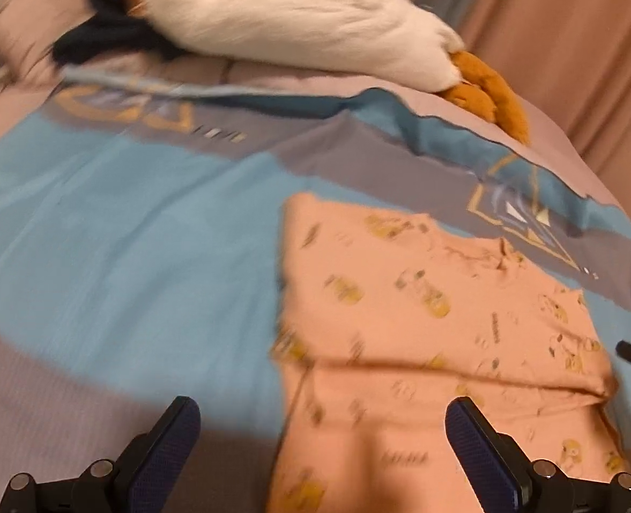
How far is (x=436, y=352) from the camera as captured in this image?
212 mm

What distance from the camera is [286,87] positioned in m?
0.419

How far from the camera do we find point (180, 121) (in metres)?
0.362

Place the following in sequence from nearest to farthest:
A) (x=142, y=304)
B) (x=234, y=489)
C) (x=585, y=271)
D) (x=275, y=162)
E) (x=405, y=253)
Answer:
(x=234, y=489)
(x=142, y=304)
(x=405, y=253)
(x=275, y=162)
(x=585, y=271)

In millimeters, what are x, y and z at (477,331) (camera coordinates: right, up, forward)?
(133, -58, 242)

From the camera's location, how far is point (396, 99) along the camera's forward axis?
0.395 metres

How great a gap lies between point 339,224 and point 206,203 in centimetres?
11.5

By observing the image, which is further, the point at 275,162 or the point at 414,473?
the point at 275,162

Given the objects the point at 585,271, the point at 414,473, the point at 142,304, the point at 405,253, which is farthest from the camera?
the point at 585,271

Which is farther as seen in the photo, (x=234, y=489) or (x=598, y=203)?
(x=598, y=203)

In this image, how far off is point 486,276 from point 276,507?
0.280 meters

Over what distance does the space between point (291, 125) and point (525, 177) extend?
36.1 centimetres

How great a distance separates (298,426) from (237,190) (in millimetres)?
204

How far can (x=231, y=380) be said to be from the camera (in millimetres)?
172

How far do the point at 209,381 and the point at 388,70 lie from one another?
473 mm

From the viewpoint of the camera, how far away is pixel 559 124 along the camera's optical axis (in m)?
0.982

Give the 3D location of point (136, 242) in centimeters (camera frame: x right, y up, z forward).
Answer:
(-13.4, 1.5, 22.2)

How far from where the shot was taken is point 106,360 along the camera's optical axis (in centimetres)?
15.7

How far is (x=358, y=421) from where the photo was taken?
0.167 metres

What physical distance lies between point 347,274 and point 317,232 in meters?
0.045

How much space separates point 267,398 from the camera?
0.170 meters

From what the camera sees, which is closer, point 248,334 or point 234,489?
point 234,489

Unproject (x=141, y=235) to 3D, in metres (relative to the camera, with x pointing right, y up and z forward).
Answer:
(-0.133, 0.020, 0.227)
